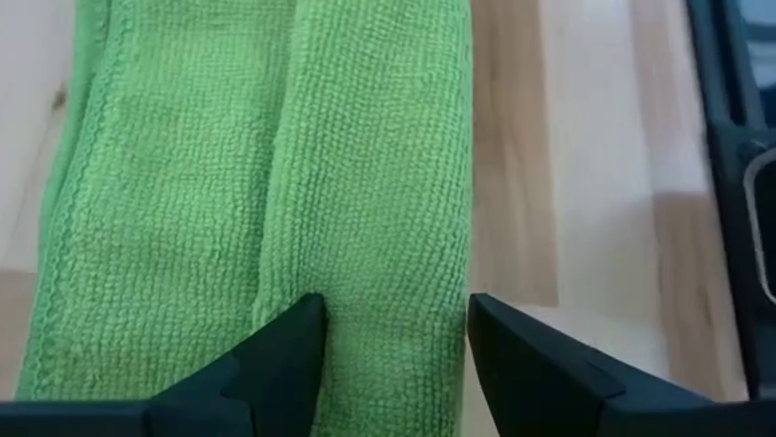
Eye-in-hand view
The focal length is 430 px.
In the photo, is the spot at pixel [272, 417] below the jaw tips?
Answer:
yes
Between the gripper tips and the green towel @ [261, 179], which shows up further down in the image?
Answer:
the gripper tips
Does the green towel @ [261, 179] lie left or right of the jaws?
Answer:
left
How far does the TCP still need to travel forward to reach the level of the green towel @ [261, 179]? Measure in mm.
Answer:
approx. 14mm
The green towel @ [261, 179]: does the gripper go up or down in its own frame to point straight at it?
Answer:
up
